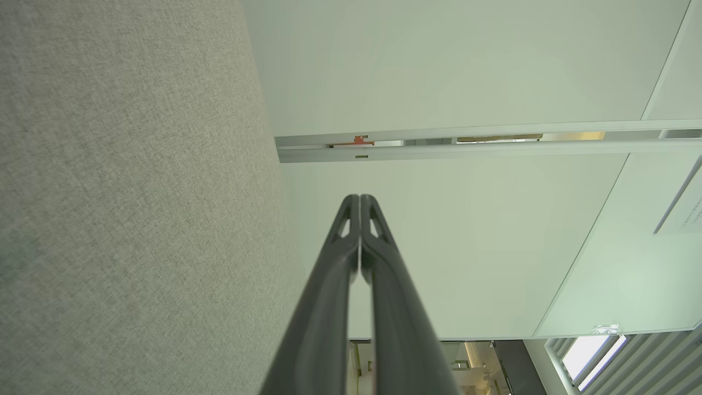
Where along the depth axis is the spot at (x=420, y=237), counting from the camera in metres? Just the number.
0.893
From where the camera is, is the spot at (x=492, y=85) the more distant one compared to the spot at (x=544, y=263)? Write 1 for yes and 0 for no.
0
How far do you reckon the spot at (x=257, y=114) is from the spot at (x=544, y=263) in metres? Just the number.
1.038
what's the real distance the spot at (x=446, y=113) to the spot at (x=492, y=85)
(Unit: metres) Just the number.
0.121
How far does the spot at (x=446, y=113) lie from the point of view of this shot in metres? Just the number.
0.687
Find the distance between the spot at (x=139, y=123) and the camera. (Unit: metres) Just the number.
0.166
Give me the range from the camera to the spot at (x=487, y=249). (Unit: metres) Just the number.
0.904
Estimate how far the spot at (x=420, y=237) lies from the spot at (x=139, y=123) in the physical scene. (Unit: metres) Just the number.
0.840
